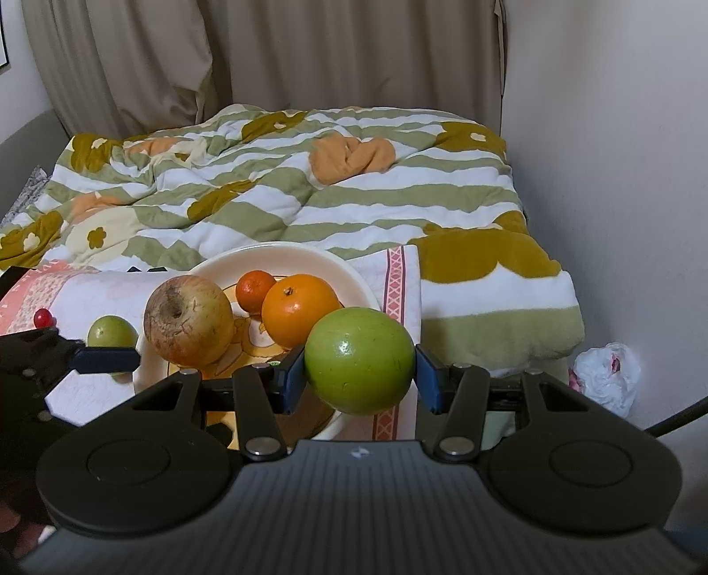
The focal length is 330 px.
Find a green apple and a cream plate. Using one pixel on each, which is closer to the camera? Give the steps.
Green apple: at (359, 356), depth ≈ 11.6 cm
Cream plate: at (278, 258), depth ≈ 29.3 cm
Depths: 11.6 < 29.3
Answer: green apple
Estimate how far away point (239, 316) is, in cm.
27.5
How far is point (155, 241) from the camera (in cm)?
66.4
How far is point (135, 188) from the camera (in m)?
0.838
